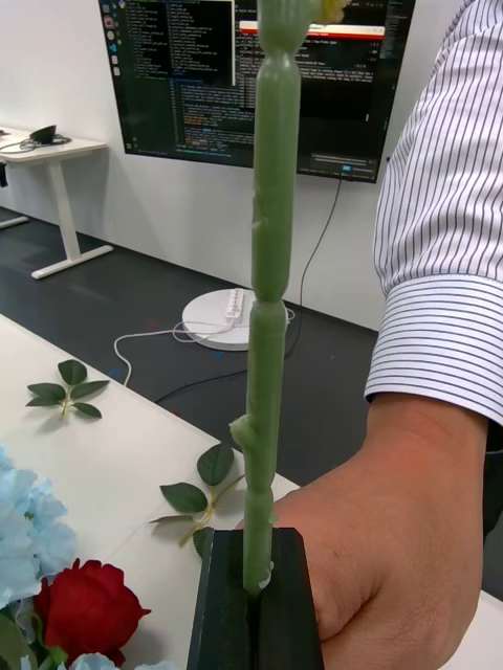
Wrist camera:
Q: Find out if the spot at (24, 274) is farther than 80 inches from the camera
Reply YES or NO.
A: YES
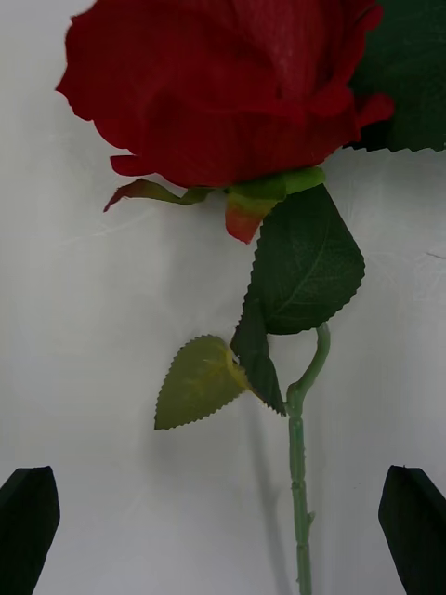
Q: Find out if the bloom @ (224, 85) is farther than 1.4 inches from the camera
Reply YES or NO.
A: YES
